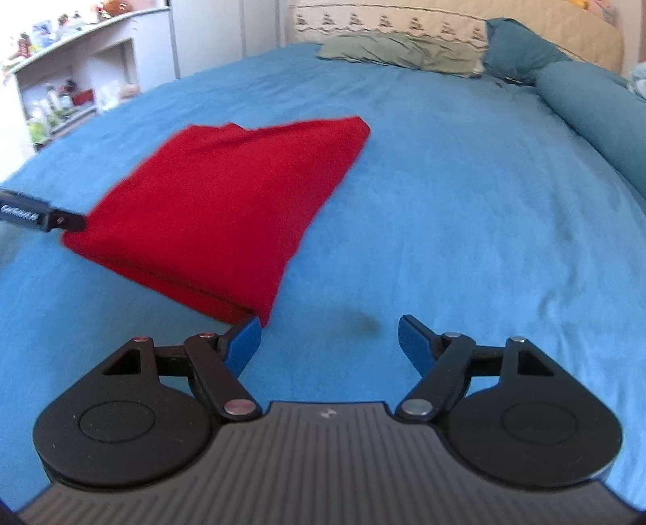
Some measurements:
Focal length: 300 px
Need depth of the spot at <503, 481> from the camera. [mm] 34 millimeters.
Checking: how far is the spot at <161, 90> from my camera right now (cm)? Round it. 62 centimeters.
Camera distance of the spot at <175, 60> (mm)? 830 millimeters.
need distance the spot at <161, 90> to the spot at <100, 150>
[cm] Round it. 41 centimeters.
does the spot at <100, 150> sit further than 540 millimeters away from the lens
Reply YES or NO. NO.
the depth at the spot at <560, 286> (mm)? 182 millimeters.
